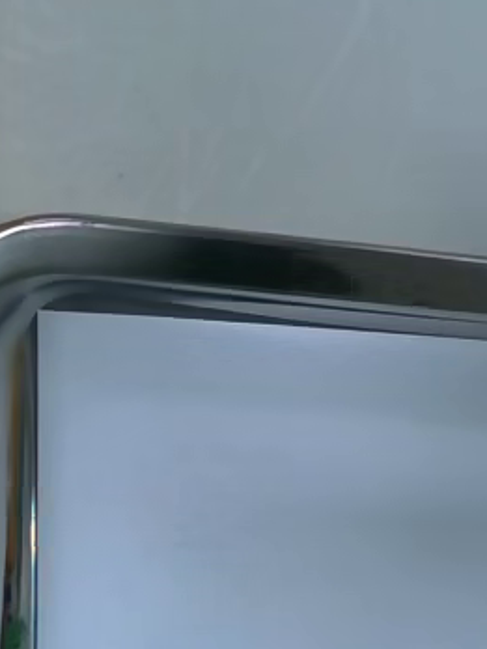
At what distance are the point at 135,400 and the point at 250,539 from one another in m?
0.05

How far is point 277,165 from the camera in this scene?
0.585ft

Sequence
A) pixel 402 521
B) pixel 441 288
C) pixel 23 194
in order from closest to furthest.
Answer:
pixel 441 288 < pixel 23 194 < pixel 402 521

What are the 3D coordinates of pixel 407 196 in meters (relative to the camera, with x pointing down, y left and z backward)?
(-0.031, -0.040, -0.181)

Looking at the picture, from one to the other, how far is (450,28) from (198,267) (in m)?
0.08

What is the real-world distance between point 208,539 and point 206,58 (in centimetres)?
12.4

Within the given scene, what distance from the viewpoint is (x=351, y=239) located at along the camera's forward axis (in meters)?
0.18

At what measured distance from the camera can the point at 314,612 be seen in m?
0.21

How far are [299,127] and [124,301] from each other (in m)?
0.06

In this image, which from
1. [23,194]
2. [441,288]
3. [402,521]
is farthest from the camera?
[402,521]

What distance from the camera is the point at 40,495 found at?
193 mm

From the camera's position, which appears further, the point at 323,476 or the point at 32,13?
the point at 323,476

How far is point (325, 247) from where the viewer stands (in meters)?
0.15

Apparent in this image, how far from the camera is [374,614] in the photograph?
20.8cm

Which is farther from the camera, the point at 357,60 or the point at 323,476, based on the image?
the point at 323,476

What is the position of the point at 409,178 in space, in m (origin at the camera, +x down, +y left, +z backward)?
(-0.036, -0.041, -0.180)

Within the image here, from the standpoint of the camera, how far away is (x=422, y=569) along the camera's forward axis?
0.20 m

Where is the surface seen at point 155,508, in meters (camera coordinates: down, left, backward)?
(0.049, 0.024, -0.196)

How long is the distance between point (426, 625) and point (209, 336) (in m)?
0.11

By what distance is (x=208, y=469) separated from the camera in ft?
0.64

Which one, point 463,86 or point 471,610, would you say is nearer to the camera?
point 463,86

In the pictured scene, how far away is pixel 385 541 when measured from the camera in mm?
202

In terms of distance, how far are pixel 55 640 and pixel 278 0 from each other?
0.18m
